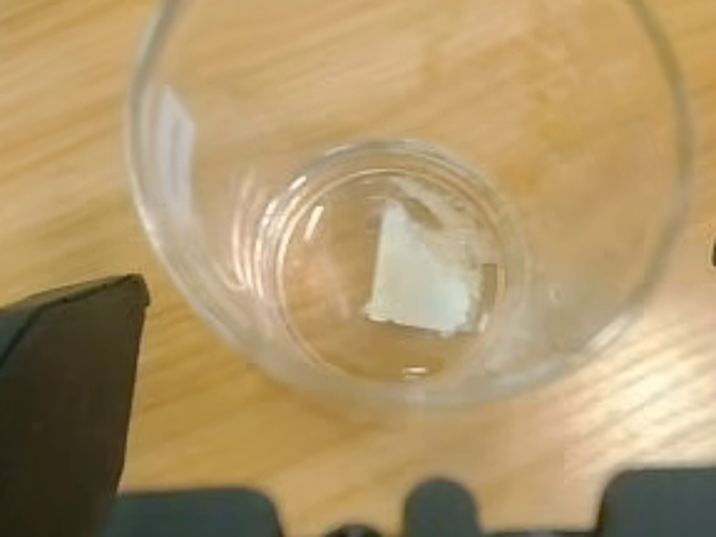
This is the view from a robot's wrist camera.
the spot at (396, 443) distance to camera: 0.16 m
closer one (the spot at (431, 269), the spot at (70, 366)): The spot at (70, 366)
range to the spot at (396, 212): 0.18 m
the spot at (157, 438) range from camera: 0.16 m
camera-to-spot at (215, 389) distance: 0.17 m
